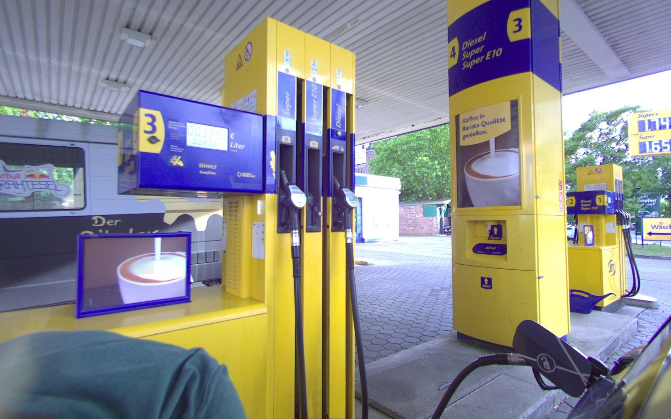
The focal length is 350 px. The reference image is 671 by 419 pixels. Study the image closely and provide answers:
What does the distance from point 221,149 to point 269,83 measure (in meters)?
0.54

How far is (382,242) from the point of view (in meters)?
23.6

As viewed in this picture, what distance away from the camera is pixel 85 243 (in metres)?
4.33

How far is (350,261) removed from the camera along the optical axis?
36.5 ft

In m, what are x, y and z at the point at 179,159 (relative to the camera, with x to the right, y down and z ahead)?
(-0.53, -0.16, 1.21)

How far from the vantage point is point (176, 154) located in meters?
1.19

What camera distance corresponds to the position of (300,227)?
66.2 ft

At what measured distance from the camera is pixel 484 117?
11.6 feet

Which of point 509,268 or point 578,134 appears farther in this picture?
point 578,134

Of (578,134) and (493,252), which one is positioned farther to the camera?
(578,134)

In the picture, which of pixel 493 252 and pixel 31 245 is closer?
pixel 31 245

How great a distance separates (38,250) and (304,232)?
16.4 m

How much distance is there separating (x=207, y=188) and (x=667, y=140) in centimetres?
2193

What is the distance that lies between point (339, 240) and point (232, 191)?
30.9 feet

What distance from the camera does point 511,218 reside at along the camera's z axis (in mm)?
3325

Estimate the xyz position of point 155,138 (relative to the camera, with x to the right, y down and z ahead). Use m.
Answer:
(-0.68, -0.25, 1.34)

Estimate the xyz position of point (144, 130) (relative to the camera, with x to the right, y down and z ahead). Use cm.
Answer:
(-70, -27, 131)

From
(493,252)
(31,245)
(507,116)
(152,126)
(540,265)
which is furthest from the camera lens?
(493,252)

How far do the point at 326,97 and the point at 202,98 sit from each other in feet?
1.90

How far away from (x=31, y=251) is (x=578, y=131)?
1107 inches

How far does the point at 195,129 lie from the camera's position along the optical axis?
124 cm

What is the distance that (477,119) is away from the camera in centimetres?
359

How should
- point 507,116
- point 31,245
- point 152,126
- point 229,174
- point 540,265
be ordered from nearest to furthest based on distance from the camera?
point 152,126 < point 229,174 < point 507,116 < point 31,245 < point 540,265
